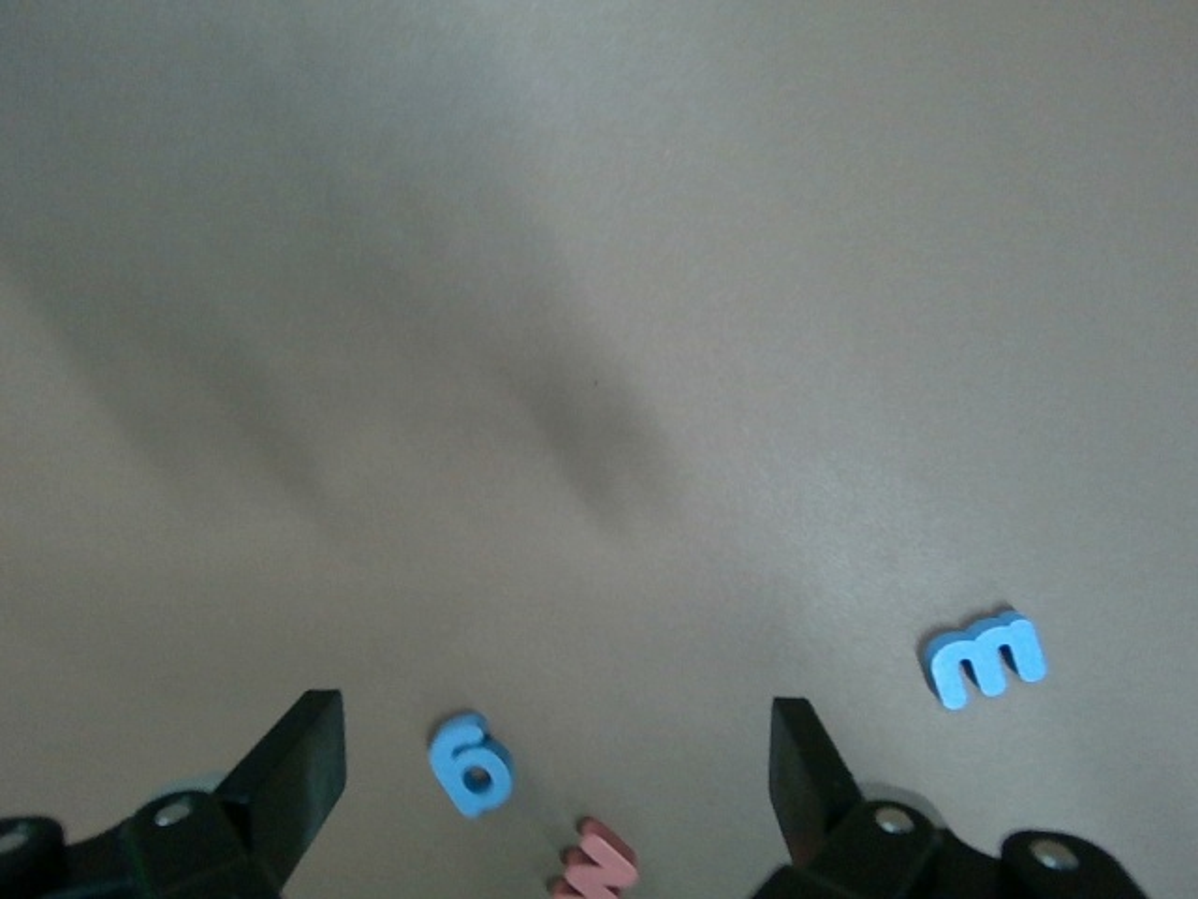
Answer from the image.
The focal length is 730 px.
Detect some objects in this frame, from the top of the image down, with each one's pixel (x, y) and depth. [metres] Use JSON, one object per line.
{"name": "blue letter m", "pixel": [983, 647], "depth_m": 0.243}
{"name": "blue number six", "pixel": [476, 772], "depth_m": 0.257}

